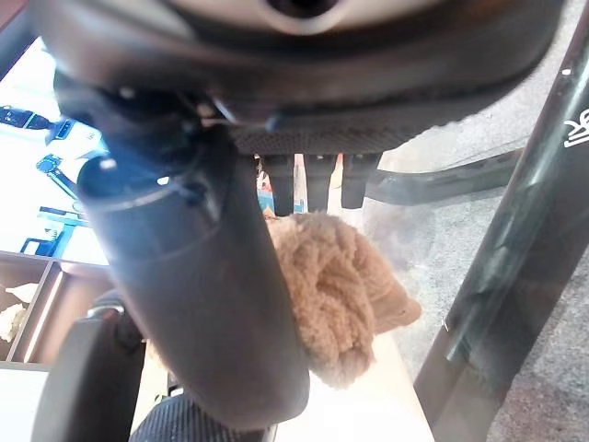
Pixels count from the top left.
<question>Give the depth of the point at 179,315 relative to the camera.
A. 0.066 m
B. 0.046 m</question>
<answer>A</answer>
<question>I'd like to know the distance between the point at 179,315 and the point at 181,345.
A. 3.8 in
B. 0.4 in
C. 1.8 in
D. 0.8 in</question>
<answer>B</answer>
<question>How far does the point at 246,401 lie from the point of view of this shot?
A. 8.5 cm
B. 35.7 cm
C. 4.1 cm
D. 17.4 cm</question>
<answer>A</answer>
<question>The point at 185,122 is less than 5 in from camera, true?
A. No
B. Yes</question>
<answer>B</answer>
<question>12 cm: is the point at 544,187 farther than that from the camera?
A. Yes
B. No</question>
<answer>A</answer>
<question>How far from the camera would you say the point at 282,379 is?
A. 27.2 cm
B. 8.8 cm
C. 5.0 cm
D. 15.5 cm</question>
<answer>B</answer>
